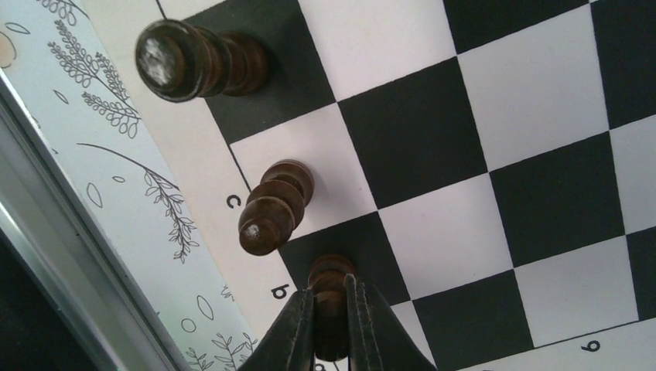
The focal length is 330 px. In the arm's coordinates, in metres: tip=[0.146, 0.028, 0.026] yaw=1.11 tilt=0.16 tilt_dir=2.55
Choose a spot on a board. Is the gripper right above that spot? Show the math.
Board: pixel (461, 111)
Where the gripper would land: (335, 277)
Offset right in the picture ≈ 0.038 m
Offset up in the picture ≈ 0.052 m
Picture right, in the arm's axes = (cos(yaw), sin(yaw)) = (cos(1.11), sin(1.11)) = (0.445, 0.896)
Picture up, in the arm's axes = (-sin(yaw), cos(yaw)) = (-0.896, 0.445)
Move = offset right · picture right + offset up · picture up = 0.038 · (0.445, 0.896) + 0.052 · (-0.896, 0.445) = (-0.030, 0.057) m
Goal = tip + move = (0.146, 0.028) + (-0.030, 0.057) = (0.116, 0.085) m
Distance to move = √((-0.030)² + 0.057²) = 0.064 m
Lined up (within 0.02 m)? 0.064 ≥ 0.02, so no
